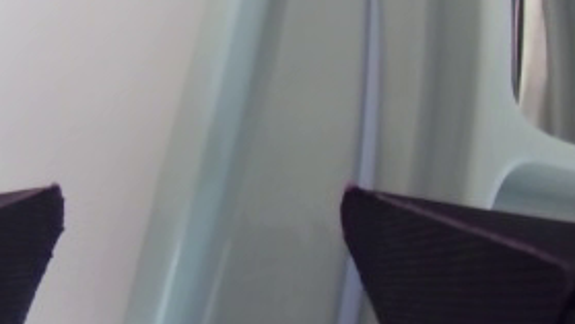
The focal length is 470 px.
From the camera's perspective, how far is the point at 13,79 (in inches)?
6.85

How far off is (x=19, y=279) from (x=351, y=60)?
139 mm

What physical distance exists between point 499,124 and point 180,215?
9.3 cm

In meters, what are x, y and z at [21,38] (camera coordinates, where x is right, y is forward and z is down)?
(-0.117, 0.178, -0.052)

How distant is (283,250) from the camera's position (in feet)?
0.533

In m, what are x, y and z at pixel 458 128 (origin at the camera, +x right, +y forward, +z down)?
(0.052, 0.135, -0.008)

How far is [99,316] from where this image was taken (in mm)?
156

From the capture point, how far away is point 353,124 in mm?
172

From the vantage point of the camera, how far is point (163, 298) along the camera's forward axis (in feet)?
0.402

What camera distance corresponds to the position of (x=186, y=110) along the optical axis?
0.417 ft

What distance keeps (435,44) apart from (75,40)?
14.8 centimetres

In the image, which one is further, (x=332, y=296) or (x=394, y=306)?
(x=332, y=296)

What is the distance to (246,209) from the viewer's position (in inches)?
6.47

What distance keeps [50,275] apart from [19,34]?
108 millimetres

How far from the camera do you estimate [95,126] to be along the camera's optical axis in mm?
171

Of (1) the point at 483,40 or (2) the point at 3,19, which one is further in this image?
(2) the point at 3,19

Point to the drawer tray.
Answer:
(258, 40)

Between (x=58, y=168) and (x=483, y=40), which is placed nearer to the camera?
(x=483, y=40)
